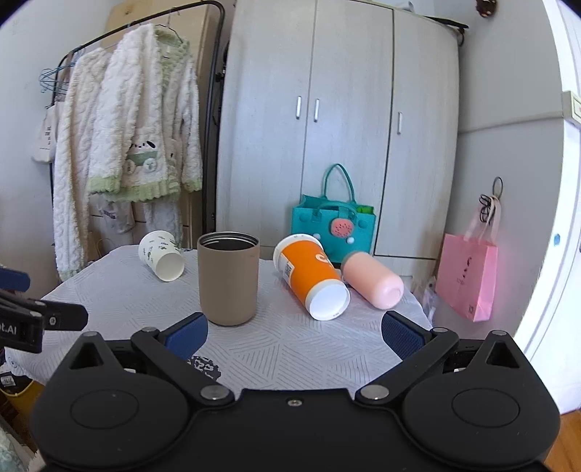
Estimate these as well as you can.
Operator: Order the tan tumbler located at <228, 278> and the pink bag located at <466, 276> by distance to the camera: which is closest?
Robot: The tan tumbler is nearer.
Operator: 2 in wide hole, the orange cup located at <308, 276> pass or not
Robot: No
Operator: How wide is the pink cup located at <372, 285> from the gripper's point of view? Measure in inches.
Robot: Roughly 2.3 in.
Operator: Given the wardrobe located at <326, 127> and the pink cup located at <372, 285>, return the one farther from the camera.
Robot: The wardrobe, it's more distant.
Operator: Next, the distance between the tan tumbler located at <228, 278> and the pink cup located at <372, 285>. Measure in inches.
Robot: ~8.2 in
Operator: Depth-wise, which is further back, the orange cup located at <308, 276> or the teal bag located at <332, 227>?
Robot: The teal bag, I'd say.
